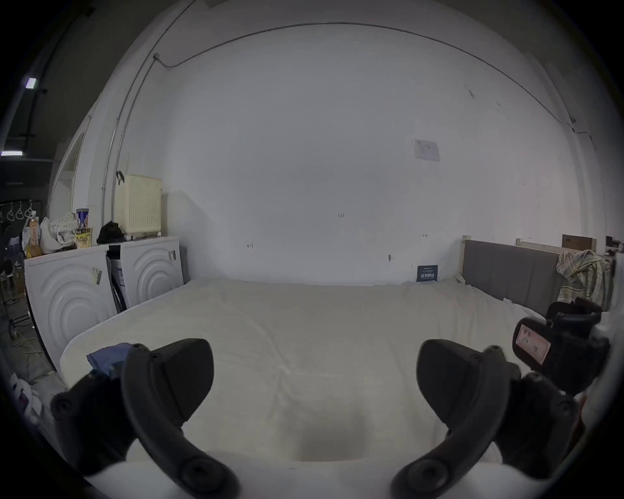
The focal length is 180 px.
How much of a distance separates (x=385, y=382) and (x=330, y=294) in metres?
0.653

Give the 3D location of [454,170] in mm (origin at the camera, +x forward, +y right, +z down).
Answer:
(1069, 1098, -619)

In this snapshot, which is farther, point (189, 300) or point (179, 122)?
point (179, 122)

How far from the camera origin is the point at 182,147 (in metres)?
1.271

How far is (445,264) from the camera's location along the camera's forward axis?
1.157 m

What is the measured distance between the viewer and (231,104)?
117.7 centimetres

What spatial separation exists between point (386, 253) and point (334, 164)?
2.314 feet

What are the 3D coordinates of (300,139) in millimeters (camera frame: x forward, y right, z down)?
(1177, -87, -789)

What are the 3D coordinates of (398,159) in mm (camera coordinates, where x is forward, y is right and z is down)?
(1120, 612, -640)

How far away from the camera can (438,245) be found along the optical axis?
115.2cm

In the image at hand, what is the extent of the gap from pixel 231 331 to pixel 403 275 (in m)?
1.124

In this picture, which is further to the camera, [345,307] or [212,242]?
[212,242]

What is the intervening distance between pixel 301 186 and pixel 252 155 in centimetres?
46.7

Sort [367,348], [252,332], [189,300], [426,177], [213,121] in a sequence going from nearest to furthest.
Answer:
[367,348], [252,332], [189,300], [426,177], [213,121]

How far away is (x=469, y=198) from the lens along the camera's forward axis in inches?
42.31

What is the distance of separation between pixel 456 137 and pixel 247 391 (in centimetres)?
195.8

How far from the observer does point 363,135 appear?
1.126 m

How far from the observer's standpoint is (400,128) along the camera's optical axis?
108.5cm

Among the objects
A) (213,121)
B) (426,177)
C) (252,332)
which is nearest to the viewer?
(252,332)

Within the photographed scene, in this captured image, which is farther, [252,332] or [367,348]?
[252,332]

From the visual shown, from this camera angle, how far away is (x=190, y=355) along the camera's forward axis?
63 mm

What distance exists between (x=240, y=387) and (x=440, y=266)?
1411mm

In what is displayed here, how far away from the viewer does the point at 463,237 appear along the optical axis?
106.9 cm
